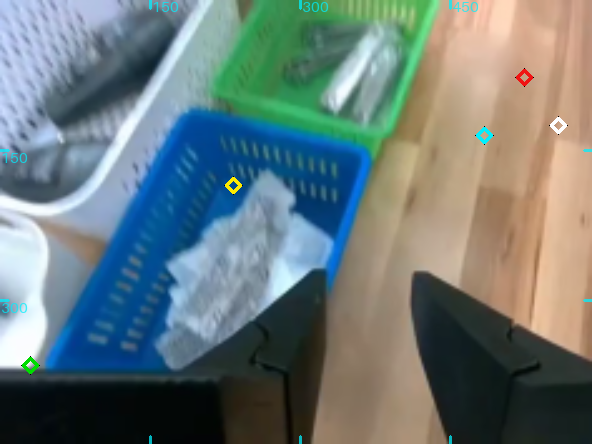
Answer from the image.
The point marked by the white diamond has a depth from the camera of 26.2 cm.
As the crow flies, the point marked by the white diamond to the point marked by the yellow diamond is 22.9 cm.
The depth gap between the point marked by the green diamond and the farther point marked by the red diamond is 9.2 cm.
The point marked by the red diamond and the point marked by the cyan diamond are 6.3 cm apart.
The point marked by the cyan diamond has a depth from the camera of 26.8 cm.
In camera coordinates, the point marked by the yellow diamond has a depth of 27.4 cm.
